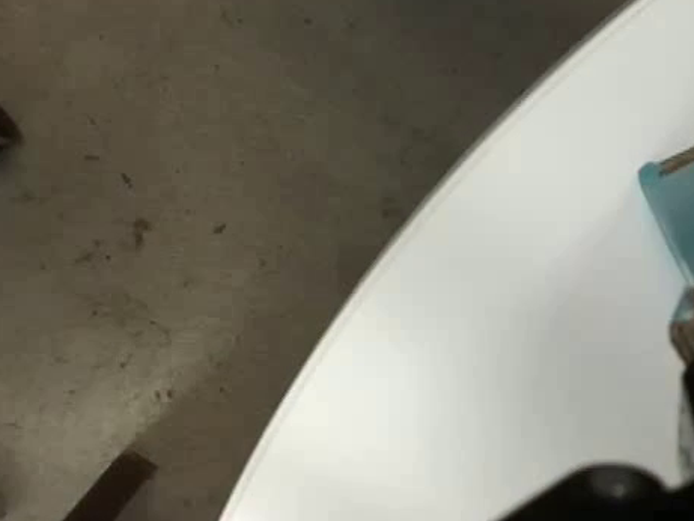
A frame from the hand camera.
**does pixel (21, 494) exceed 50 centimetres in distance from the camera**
yes

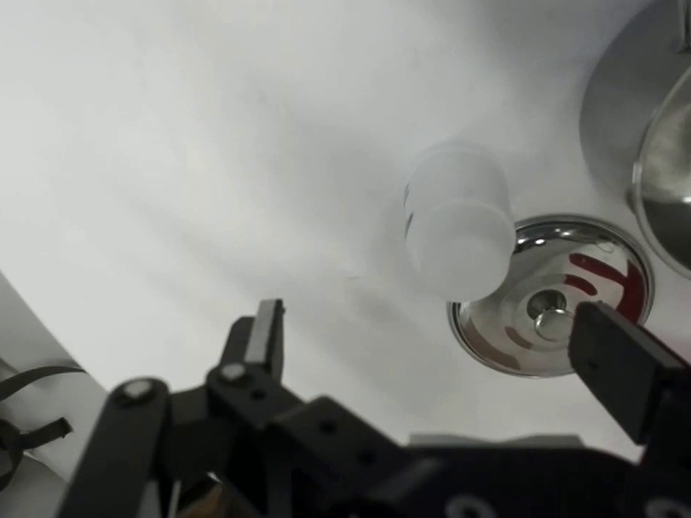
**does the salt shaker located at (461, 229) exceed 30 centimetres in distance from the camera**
no

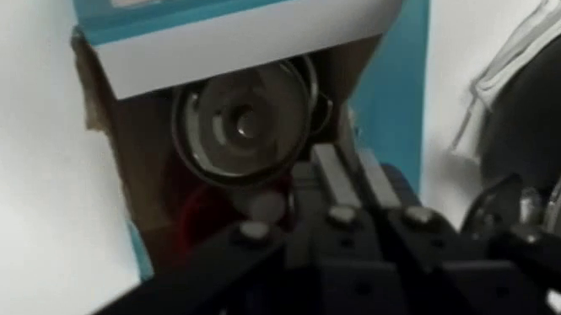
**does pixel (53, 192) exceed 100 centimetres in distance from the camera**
no

